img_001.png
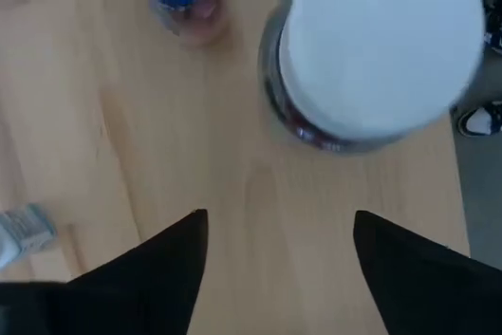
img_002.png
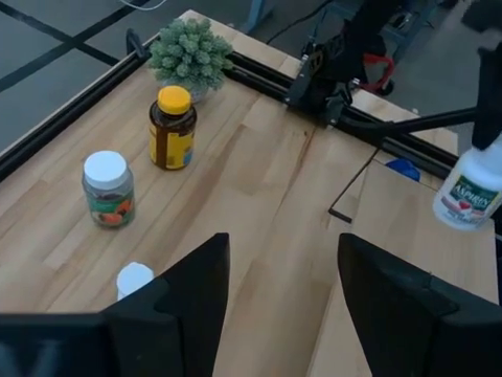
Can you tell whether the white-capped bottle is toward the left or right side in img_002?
right

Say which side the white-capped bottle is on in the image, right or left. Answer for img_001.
left

